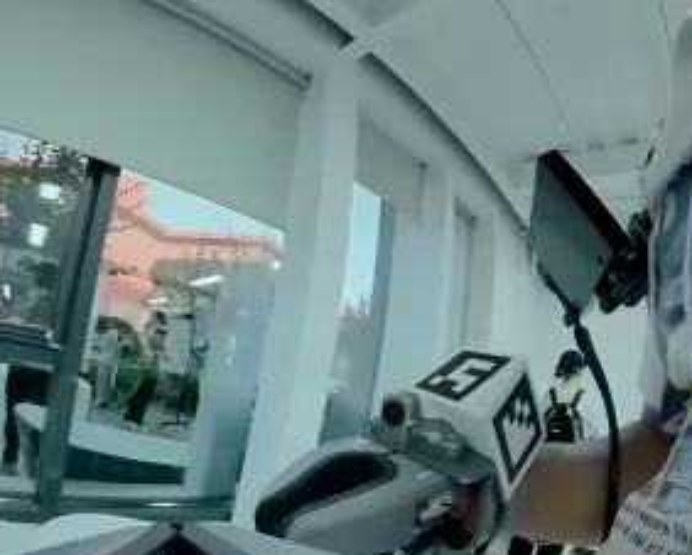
Query: please estimate depth for pixel <327, 45>
Result: 1.73 metres
Query: Check if pixel <337, 376> is closer to camera than pixel <253, 320>.
Result: no
Query: Depth of pixel <143, 33> from the viewer?
Result: 1.21 metres
Query: camera to pixel <231, 421> distance pls
Result: 1.55 metres
